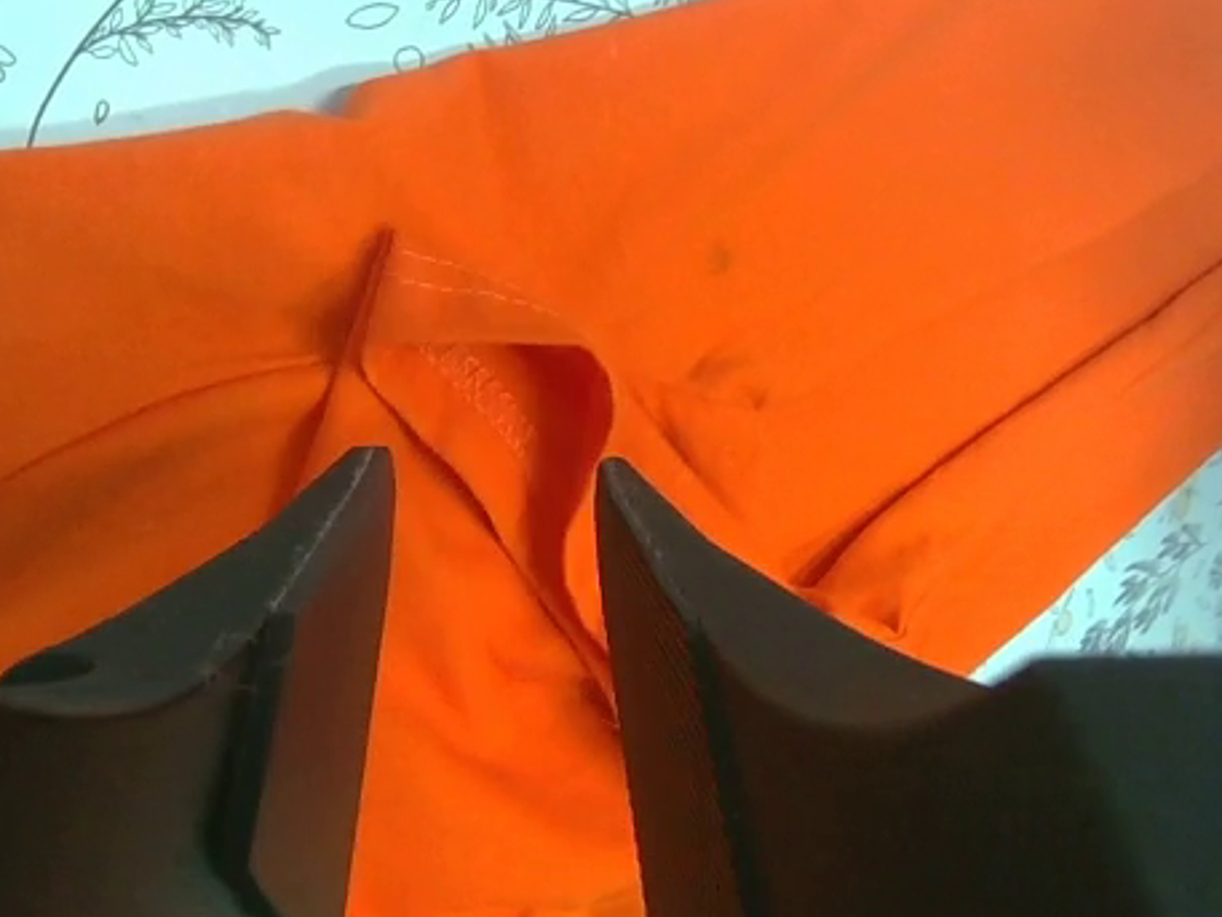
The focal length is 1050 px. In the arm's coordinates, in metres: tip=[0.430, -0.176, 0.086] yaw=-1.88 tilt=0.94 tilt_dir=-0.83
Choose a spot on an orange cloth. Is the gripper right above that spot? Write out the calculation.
Orange cloth: pixel (918, 247)
Spot straight below the gripper: (328, 423)
Gap right in the picture ≈ 0.188 m
Gap up in the picture ≈ 0.033 m
Picture right, in the arm's axes = (cos(yaw), sin(yaw)) = (cos(-1.88), sin(-1.88)) = (-0.304, -0.953)
Picture up, in the arm's axes = (-sin(yaw), cos(yaw)) = (0.953, -0.304)
Move = gap right * picture right + gap up * picture up = 0.188 * (-0.304, -0.953) + 0.033 * (0.953, -0.304) = (-0.026, -0.189) m
Goal = tip + move = (0.430, -0.176) + (-0.026, -0.189) = (0.404, -0.365) m
Distance to move = sqrt((-0.026)^2 + (-0.189)^2) = 0.191 m
Lined up (within 0.02 m)? 0.191 >= 0.02, so no
